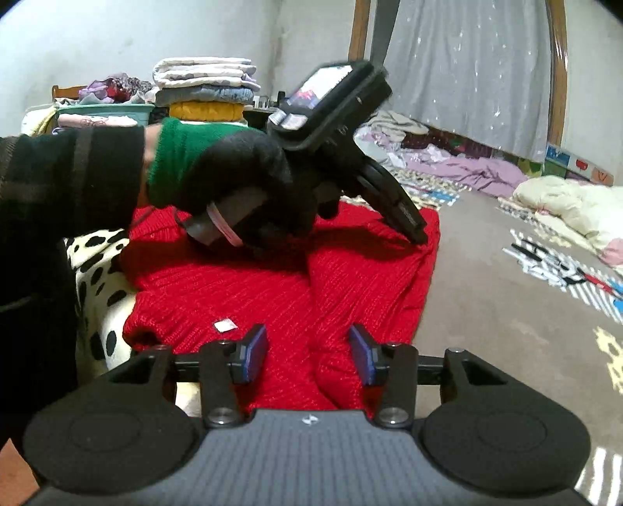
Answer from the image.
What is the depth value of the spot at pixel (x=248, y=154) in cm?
17.8 cm
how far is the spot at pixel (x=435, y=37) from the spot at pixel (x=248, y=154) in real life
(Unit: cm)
194.1 cm
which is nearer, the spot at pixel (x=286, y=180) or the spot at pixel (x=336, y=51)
the spot at pixel (x=286, y=180)
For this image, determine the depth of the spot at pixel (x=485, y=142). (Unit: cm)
137.4 cm
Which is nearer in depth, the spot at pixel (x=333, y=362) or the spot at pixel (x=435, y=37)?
the spot at pixel (x=333, y=362)
